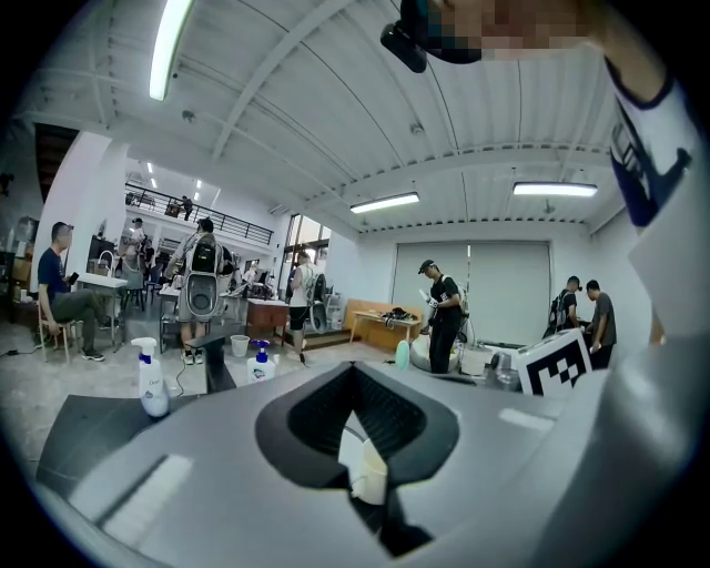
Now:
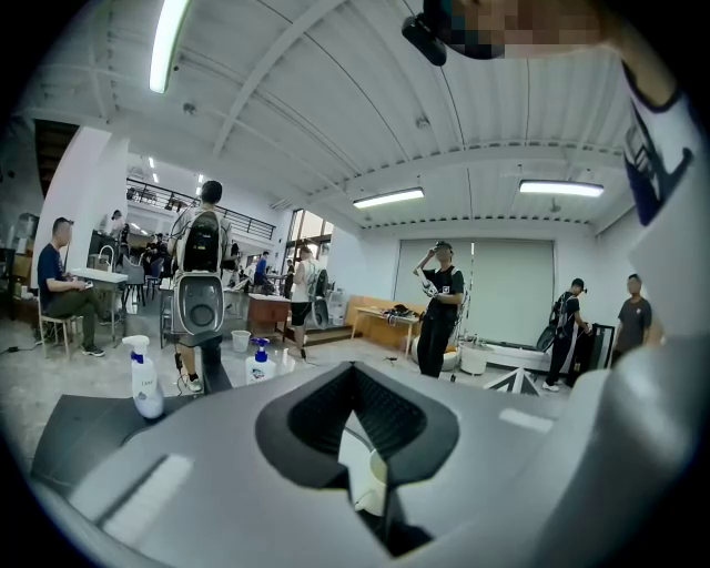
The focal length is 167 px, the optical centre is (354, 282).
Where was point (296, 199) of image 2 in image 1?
[294, 204]
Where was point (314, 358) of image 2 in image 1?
[313, 362]
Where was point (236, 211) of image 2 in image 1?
[235, 216]
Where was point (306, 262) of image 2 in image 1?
[304, 267]
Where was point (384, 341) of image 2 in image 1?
[382, 344]
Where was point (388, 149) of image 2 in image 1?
[384, 155]
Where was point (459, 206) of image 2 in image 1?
[455, 210]
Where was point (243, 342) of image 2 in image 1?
[242, 346]
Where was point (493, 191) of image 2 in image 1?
[487, 194]
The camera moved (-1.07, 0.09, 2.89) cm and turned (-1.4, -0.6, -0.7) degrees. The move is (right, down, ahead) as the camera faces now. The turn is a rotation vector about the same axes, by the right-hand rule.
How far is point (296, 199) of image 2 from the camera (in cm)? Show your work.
Match in image 1: (294, 204)
Lens distortion: too large to triangulate
Depth by eye ≈ 300.4 cm
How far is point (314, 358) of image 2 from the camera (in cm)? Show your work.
Match in image 1: (313, 362)
Lens distortion: small
Corrected for the turn = (313, 362) rotated by (1.4, 0.6, 0.7) degrees = (314, 356)
Disparity in y = 356 - 358 = -2 px, too small to triangulate
Depth by eye ≈ 233.0 cm
